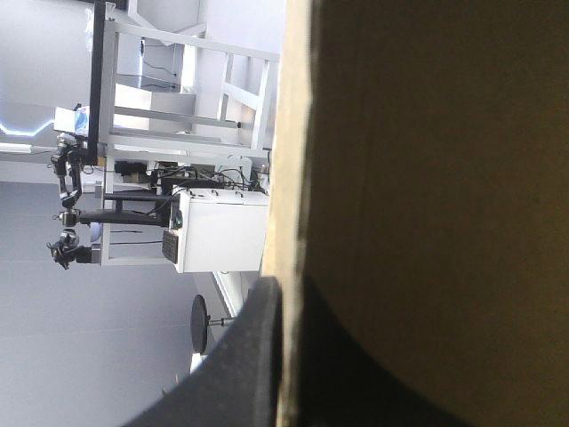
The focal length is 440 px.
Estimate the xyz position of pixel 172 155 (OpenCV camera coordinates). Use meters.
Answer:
(-0.593, -0.198, 2.395)

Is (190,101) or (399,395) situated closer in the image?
(399,395)

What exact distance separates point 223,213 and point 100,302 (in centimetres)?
142.3

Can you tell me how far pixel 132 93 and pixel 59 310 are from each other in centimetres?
155.3

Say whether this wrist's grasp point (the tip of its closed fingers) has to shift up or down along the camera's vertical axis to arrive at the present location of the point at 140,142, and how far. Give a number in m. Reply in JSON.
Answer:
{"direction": "up", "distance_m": 0.289}

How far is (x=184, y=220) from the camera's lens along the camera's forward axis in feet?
7.521

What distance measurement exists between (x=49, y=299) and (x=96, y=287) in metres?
0.308

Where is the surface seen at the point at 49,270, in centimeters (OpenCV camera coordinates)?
(-168.1, 57.7, 322.3)

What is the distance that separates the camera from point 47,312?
296.2 cm

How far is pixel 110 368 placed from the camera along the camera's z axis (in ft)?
9.214

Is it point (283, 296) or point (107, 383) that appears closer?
point (283, 296)

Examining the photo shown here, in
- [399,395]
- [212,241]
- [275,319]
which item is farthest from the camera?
[212,241]

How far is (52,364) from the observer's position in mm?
2712

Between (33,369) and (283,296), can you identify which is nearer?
(283,296)

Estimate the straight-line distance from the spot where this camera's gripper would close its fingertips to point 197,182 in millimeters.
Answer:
2521

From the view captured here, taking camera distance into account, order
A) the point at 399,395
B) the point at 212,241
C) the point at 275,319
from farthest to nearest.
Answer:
1. the point at 212,241
2. the point at 275,319
3. the point at 399,395

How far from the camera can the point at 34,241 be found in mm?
3384

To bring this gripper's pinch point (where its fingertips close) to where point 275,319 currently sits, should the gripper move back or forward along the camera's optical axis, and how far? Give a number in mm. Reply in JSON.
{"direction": "back", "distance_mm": 27}

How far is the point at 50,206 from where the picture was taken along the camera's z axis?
3701mm

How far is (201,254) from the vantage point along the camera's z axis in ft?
7.789

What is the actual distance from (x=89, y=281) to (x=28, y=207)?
3.019ft

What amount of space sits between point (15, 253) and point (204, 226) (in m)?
1.809

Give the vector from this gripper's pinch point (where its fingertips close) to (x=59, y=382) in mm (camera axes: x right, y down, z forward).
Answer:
(-1322, 1104, 2525)

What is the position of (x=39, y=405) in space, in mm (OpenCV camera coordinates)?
(-1368, 1213, 2515)

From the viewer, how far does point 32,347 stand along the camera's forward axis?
9.026 ft

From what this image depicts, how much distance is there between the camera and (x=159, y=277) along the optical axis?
3.477 m

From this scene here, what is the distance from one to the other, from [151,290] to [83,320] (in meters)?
0.519
